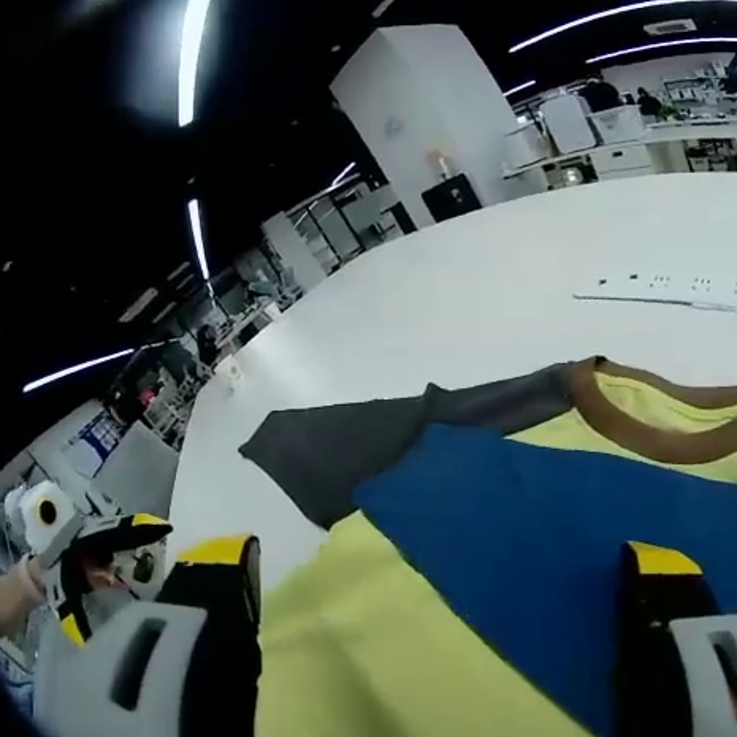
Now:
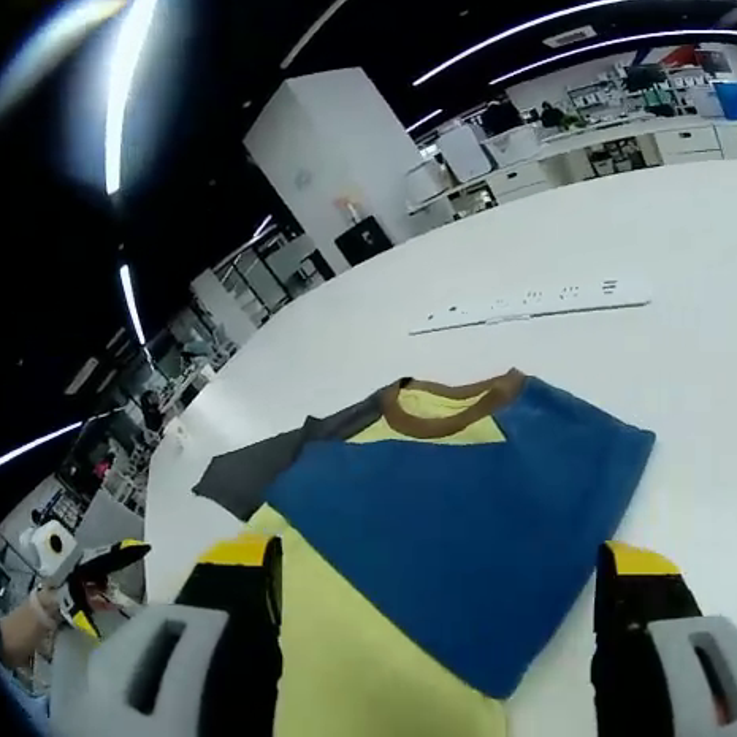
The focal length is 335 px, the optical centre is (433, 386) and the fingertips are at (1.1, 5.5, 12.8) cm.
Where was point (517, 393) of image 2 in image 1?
out of view
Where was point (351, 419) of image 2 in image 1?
[511, 401]
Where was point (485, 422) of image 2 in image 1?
out of view
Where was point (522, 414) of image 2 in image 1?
out of view
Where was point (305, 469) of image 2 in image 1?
[436, 469]
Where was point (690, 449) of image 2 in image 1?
out of view
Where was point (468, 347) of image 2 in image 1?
[668, 331]
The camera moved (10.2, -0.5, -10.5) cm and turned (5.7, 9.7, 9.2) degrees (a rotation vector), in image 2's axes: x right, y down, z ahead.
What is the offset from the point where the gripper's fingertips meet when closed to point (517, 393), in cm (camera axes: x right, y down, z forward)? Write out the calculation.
Match in image 1: out of view, so can't triangulate
Depth by eye ~ 23.8 cm
Right of the camera = (x - centre x) * depth / focal length = (517 - 433) * 23.8 / 335 = 6.0 cm
Down from the camera = (y - centre y) * depth / focal length = (393 - 386) * 23.8 / 335 = 0.5 cm
Offset = (right, down, depth) - fingertips = (6.0, 0.5, 23.8) - (1.1, 5.5, 12.8) = (4.9, -5.0, 11.0) cm
If I closed now, would that point be between the fingertips? no
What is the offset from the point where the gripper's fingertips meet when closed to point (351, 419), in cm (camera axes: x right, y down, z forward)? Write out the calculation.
Match in image 1: (511, 401)
Lens distortion: small
With the camera's turn undone = (511, 401) rotated by (-5.7, -9.7, -9.2) degrees = (458, 426)
Shift in x = 458 - 351 = 107 px
Pixels from centre = 458 - 433 = 25 px
Depth = (focal length * move right - pixels from centre * move ahead) / shift = (335 * 10.2 - 25 * (-10.5)) / 107 = (3417 - (-262.5)) / 107 = 3679.5 / 107 = 34.4 cm
Right of the camera ~ -8.6 cm
Down from the camera ~ 3.4 cm
Offset = (right, down, depth) - fingertips = (-8.6, 3.4, 34.4) - (1.1, 5.5, 12.8) = (-9.7, -2.1, 21.6) cm
If I closed now, would that point be between the fingertips? no
